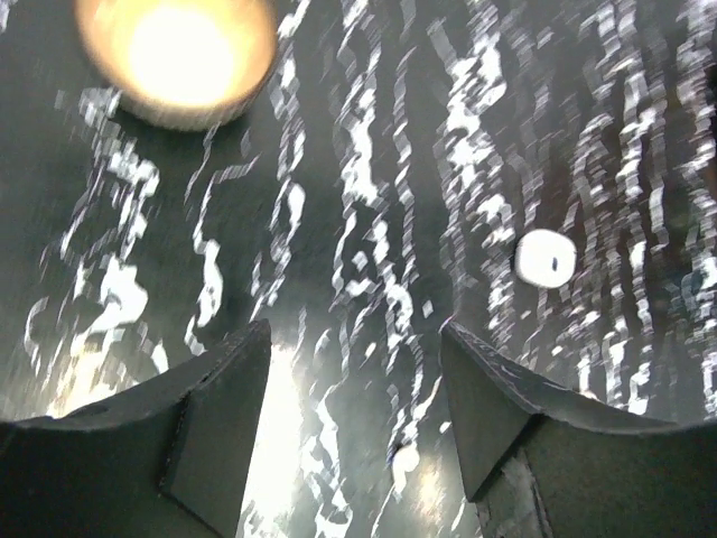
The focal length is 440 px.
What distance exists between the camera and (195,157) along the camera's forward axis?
0.974 feet

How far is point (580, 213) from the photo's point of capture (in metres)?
0.433

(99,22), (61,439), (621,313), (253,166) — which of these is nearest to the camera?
(61,439)

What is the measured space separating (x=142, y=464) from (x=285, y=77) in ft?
1.044

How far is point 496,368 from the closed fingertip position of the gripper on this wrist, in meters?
0.060

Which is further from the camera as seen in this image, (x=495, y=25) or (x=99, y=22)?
(x=495, y=25)

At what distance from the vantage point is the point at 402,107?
0.365 metres

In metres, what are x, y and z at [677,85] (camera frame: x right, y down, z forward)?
(0.379, -0.224, 0.517)

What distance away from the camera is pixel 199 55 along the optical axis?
0.281 meters

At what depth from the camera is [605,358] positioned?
0.427 m

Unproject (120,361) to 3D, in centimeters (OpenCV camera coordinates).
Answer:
(-14.8, 5.5, 26.8)

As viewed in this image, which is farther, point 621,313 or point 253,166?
point 621,313

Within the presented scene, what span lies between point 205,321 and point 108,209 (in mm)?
93

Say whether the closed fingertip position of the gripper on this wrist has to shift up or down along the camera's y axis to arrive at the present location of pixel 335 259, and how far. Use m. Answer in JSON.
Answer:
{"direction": "up", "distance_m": 0.030}

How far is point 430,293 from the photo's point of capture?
35.8 centimetres

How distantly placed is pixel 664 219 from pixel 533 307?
222 millimetres

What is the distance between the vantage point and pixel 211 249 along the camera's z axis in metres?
0.295

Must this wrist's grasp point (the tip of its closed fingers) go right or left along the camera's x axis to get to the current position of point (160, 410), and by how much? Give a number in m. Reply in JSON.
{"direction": "left", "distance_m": 0.031}

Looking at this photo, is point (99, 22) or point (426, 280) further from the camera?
point (426, 280)

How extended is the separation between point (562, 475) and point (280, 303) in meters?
0.263

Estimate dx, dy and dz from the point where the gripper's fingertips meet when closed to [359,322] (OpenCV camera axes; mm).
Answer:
(1, 18, 182)

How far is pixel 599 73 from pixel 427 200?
0.274m

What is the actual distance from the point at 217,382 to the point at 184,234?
218mm

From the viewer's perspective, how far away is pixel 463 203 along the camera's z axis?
1.244 feet

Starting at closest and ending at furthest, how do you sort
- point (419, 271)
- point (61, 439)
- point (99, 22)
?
point (61, 439) < point (99, 22) < point (419, 271)

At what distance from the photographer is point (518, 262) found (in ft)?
1.284

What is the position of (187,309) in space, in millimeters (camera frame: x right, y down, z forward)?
(-113, 24, 285)
